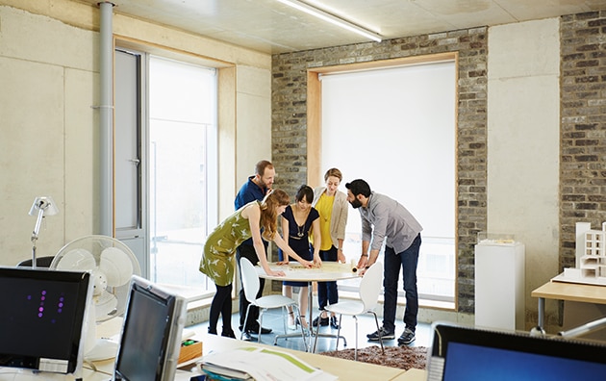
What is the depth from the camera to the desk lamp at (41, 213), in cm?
315.8
